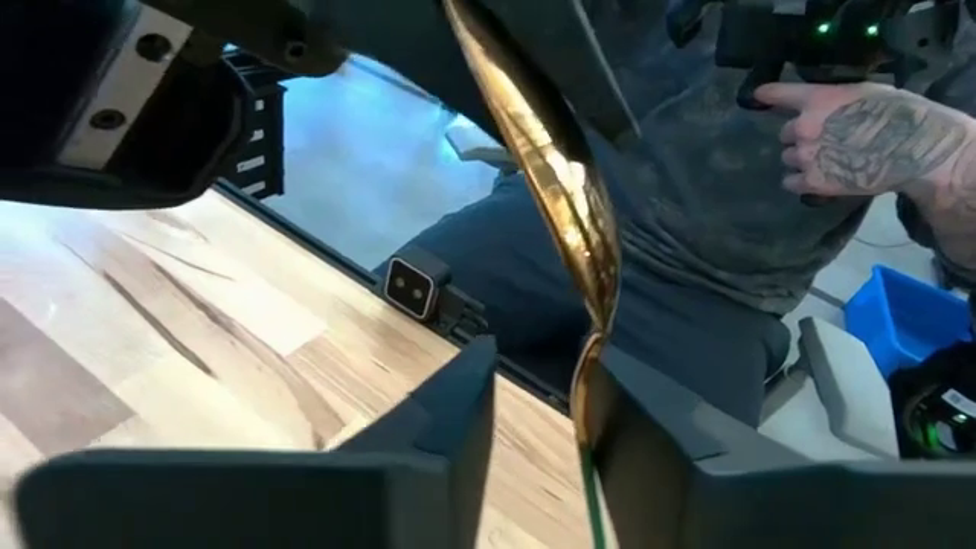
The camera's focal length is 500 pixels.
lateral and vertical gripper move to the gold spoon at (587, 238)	Right: 5 millimeters / up: 35 millimeters.
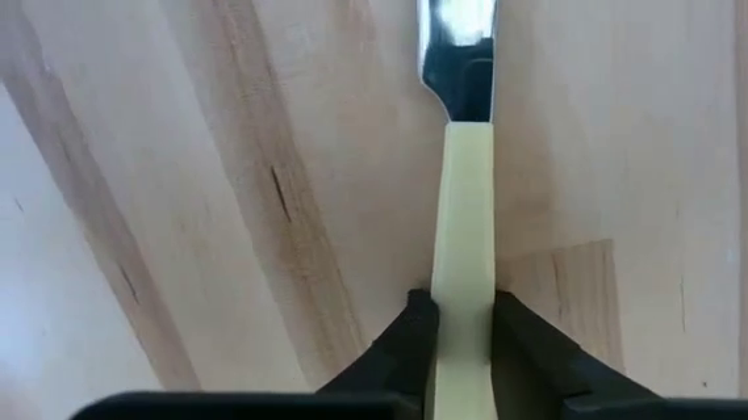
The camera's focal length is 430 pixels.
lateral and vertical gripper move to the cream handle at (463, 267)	Left: 2 millimeters / up: 20 millimeters.
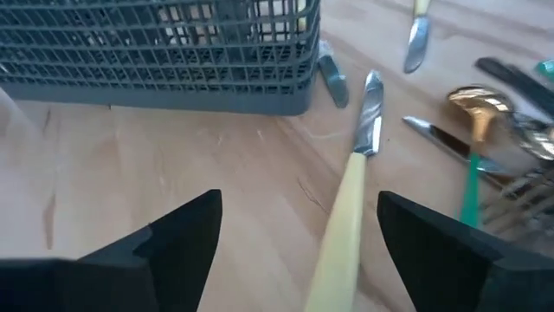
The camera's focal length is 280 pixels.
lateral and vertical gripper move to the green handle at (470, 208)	Right: 91 millimeters / down: 21 millimeters.
